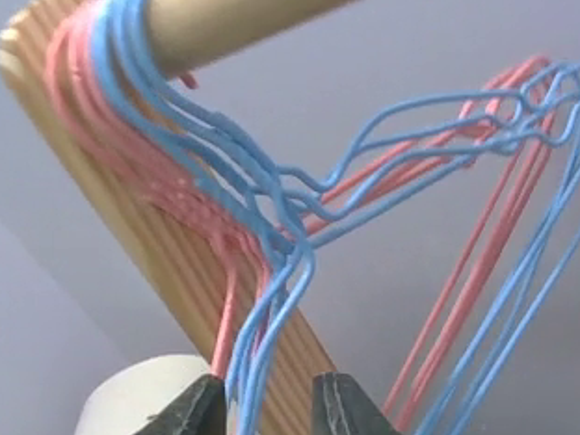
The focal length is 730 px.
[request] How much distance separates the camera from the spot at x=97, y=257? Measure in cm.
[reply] Approximately 81.2cm.
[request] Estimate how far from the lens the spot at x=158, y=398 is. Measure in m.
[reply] Estimated at 0.714m.
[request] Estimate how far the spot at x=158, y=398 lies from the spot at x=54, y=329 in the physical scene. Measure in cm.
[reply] Somewhere around 22.5cm.
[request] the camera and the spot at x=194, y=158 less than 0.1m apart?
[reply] No.
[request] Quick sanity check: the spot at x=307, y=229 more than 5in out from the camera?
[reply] Yes.
